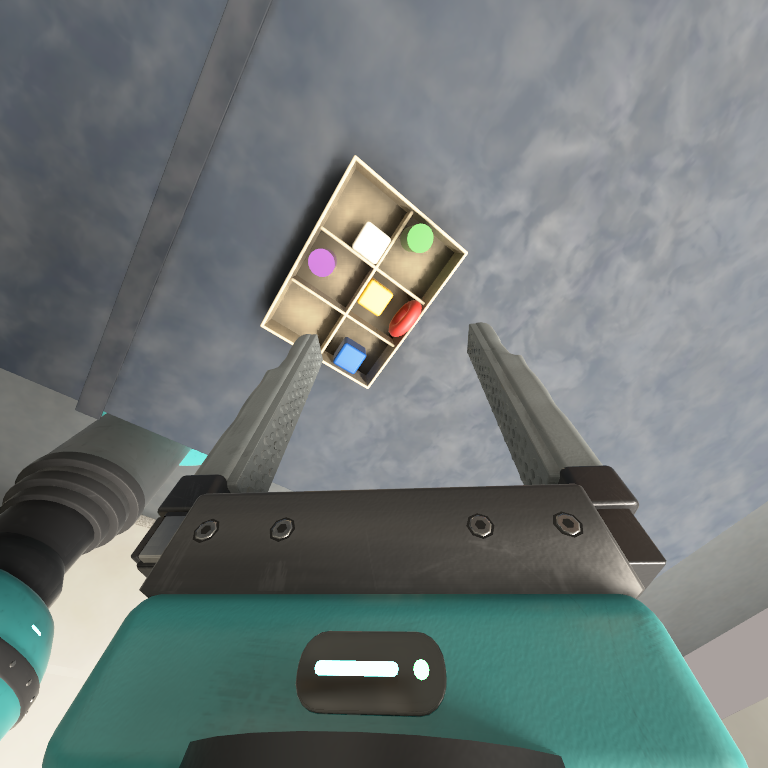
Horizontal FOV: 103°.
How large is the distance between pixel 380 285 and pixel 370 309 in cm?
2.3

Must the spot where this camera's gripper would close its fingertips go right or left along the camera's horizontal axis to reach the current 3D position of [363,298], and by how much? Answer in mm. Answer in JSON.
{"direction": "left", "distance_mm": 24}

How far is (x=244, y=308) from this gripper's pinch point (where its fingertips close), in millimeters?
202

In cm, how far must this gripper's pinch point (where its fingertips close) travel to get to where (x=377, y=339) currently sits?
16.0

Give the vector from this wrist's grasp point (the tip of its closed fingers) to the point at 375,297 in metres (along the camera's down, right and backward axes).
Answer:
(-0.057, -0.013, -0.114)

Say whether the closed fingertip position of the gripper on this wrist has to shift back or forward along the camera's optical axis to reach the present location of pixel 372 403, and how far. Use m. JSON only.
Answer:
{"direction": "forward", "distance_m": 0.192}

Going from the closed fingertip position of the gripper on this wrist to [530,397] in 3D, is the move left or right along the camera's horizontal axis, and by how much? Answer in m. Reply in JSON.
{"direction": "right", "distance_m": 0.044}

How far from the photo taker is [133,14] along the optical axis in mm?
212

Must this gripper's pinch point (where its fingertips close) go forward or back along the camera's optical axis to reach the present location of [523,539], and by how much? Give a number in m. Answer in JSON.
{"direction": "back", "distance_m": 0.114}

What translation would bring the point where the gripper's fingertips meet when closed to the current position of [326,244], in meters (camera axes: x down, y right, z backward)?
(-0.107, -0.058, -0.115)

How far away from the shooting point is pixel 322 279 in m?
0.29

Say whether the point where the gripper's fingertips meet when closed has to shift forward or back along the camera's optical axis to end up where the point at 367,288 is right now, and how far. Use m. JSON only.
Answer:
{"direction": "forward", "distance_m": 0.110}

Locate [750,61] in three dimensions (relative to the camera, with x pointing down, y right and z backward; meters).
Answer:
(-0.273, 0.310, -0.256)

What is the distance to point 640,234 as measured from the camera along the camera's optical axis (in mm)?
307

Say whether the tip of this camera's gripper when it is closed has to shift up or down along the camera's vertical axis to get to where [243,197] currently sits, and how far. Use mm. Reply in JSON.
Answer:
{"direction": "up", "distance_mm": 139}

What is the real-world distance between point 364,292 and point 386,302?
0.073 feet

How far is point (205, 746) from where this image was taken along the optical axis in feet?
0.11

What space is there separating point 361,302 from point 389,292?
0.03 meters

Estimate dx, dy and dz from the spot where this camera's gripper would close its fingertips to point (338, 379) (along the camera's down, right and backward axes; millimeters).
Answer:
(18, -56, -175)

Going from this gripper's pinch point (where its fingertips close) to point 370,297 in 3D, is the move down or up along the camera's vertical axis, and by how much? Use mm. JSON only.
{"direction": "up", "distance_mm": 57}
